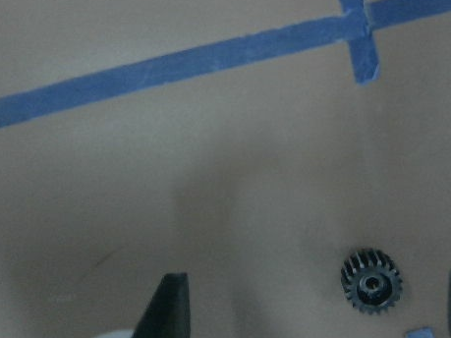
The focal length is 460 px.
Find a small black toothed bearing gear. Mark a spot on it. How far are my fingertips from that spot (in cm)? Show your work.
Where the fingertips would meet: at (316, 284), depth ≈ 16.0 cm
Small black toothed bearing gear: at (370, 276), depth ≈ 17.3 cm
Ahead = object depth - fingertip depth = 17.3 - 16.0 = 1.3 cm
Right of the fingertips ≈ 2.2 cm
Down from the fingertips ≈ 0.2 cm
Distance = sqrt(ahead^2 + right^2 + down^2) = sqrt(1.3^2 + 2.2^2 + 0.2^2) = 2.6 cm
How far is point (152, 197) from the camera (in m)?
0.168
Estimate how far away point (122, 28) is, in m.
0.158
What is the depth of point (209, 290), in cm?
17.5
